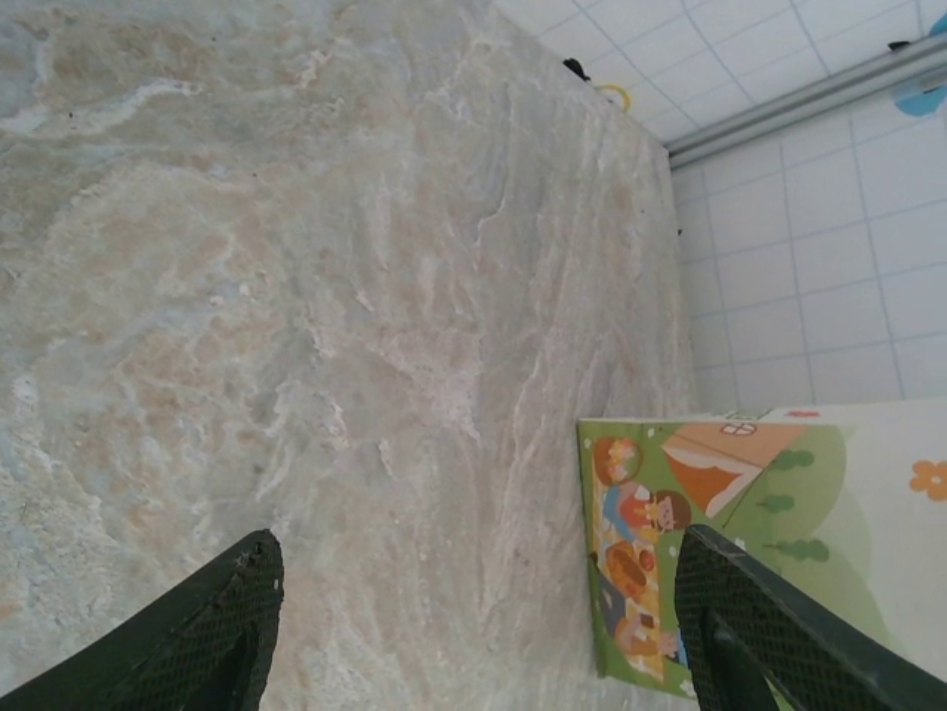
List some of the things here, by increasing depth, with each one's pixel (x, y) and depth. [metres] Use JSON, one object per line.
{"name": "green illustrated box", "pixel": [848, 504], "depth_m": 0.340}
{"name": "grey metal rail", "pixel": [924, 61], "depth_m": 0.618}

